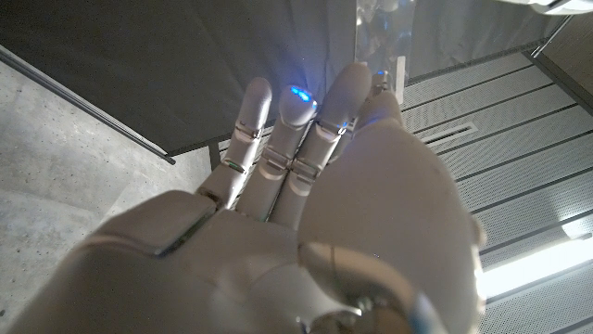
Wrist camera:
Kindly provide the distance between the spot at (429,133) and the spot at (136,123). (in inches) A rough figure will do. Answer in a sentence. The distance separating the spot at (429,133) and the spot at (136,123) is roughly 68 inches.
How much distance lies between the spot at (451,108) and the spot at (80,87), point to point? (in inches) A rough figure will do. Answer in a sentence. A straight line from the spot at (451,108) to the spot at (80,87) would be 81 inches long.
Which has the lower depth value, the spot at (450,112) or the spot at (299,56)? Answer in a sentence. The spot at (450,112) and the spot at (299,56) differ in depth, and the closer of them is the spot at (299,56).
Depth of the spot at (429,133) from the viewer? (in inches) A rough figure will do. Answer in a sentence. The camera is separated from the spot at (429,133) by 61 inches.
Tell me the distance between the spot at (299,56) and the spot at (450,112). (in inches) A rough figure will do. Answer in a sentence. Measured point to point, the spot at (299,56) and the spot at (450,112) are 61 inches apart.
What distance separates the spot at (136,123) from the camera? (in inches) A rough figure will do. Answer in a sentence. Along the camera's viewing axis, the spot at (136,123) is 26 inches out.
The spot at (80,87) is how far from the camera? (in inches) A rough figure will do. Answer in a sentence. Measured from the camera, the spot at (80,87) is 21 inches away.
